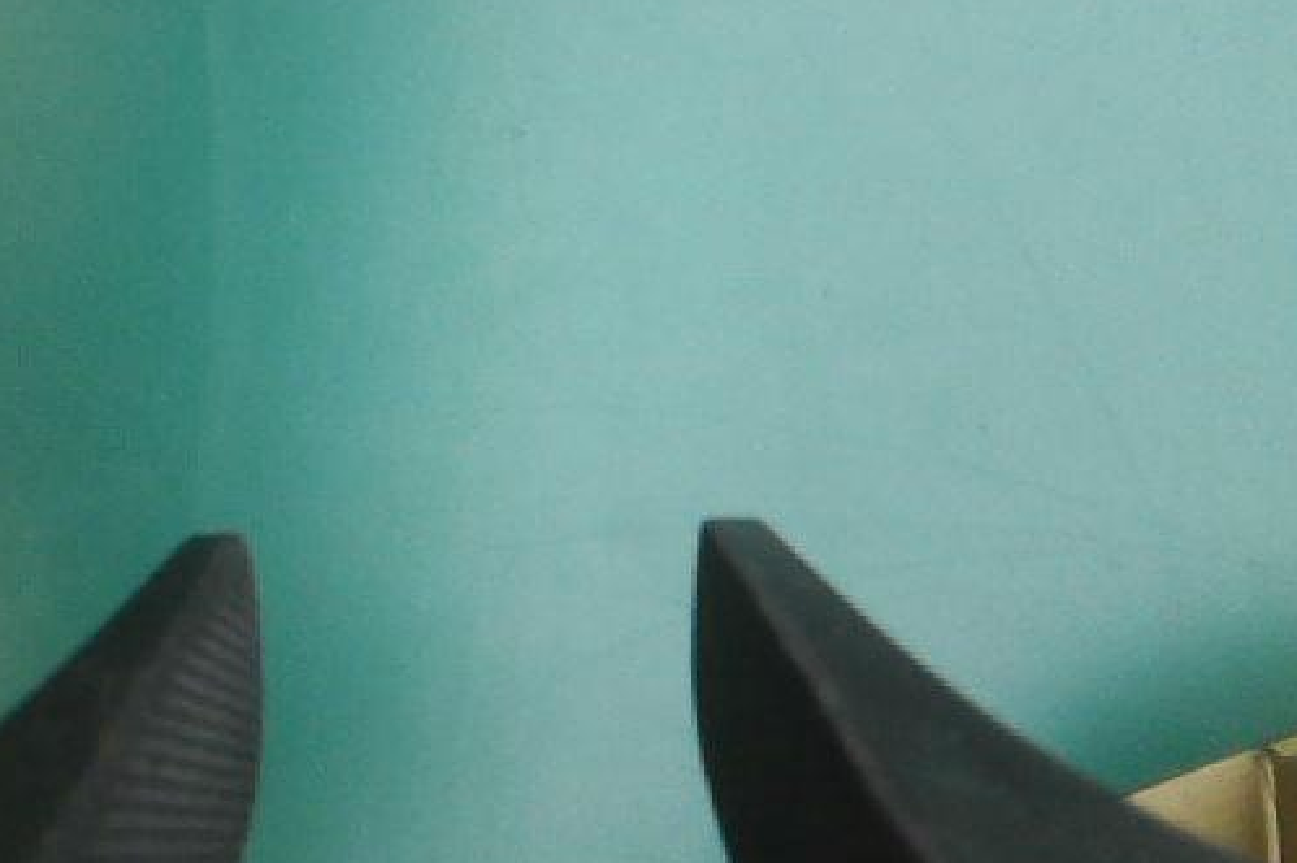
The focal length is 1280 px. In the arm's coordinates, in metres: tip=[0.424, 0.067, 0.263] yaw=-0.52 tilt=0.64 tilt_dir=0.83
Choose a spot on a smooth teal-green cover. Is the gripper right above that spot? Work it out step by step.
Smooth teal-green cover: pixel (684, 115)
Going straight down, the gripper lands at: (343, 626)
Error right in the picture ≈ 0.091 m
Error up in the picture ≈ 0.129 m
Picture right, in the arm's axes = (cos(yaw), sin(yaw)) = (cos(-0.52), sin(-0.52)) = (0.868, -0.497)
Picture up, in the arm's axes = (-sin(yaw), cos(yaw)) = (0.497, 0.868)
Move = error right × picture right + error up × picture up = 0.091 × (0.868, -0.497) + 0.129 × (0.497, 0.868) = (0.143, 0.067) m
Goal = tip + move = (0.424, 0.067) + (0.143, 0.067) = (0.567, 0.134) m
Length of the move = √(0.143² + 0.067²) = 0.158 m
Lined up (within 0.02 m)? 0.158 ≥ 0.02, so no
